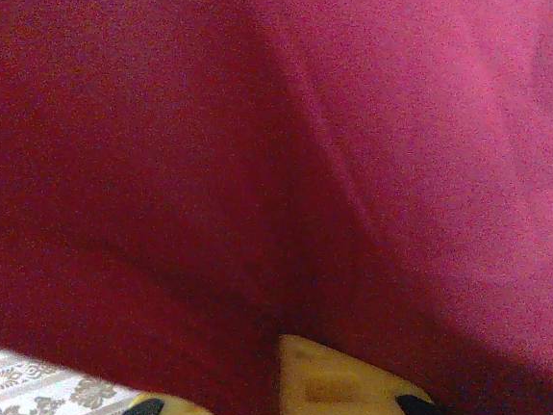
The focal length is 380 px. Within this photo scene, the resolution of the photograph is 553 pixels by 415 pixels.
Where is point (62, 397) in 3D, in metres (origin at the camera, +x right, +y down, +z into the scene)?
(-0.343, 0.304, 0.591)

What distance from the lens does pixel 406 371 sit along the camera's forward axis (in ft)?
0.245

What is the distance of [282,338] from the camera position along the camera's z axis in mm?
87

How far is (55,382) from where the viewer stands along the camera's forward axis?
584 millimetres

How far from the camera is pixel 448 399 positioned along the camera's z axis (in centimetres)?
6.8

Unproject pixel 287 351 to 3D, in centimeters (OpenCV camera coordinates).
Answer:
(0.2, 3.1, 8.0)

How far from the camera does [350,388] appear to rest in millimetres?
70

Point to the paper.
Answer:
(281,153)

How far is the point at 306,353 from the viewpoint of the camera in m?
0.079

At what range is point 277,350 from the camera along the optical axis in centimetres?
8.1

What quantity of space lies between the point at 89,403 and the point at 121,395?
5.0 cm

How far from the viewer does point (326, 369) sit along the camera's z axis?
73mm
